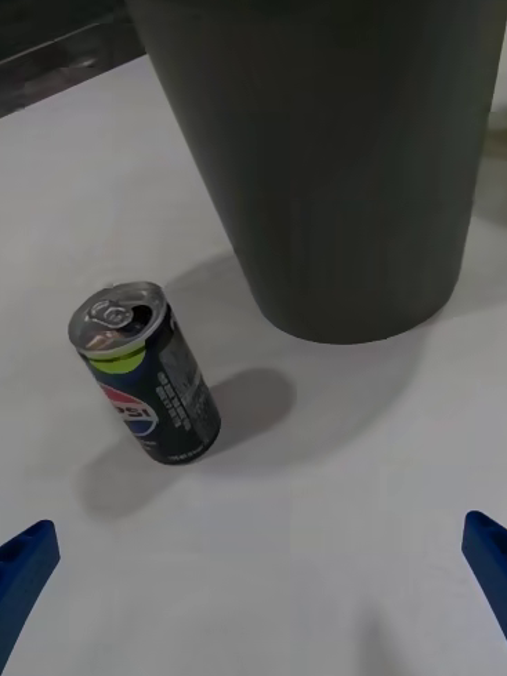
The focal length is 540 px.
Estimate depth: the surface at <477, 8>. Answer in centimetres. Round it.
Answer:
about 23 centimetres
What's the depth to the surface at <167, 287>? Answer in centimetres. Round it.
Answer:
about 46 centimetres
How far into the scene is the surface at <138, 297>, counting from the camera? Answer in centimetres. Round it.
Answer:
about 29 centimetres
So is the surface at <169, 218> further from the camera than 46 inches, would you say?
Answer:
no
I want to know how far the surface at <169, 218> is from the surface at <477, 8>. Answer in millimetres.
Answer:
about 347 millimetres
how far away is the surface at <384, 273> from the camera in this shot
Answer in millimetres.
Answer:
about 327 millimetres
